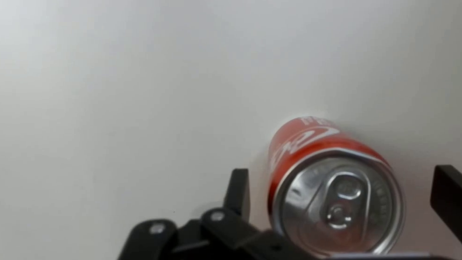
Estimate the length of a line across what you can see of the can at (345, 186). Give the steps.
True size ≈ 6.0 cm
Edge pixels: (269, 186), (399, 186)
Size in the image = 399 − 269 = 130 px
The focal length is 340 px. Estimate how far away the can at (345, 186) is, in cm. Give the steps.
Distance = focal length × true size / size in the image = 340 × 6.0 / 130 = 15.7 cm
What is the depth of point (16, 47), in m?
0.217
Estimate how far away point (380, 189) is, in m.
0.159
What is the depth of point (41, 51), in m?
0.218
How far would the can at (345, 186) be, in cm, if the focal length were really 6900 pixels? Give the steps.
Distance = focal length × true size / size in the image = 6900 × 6.0 / 130 = 318.5 cm
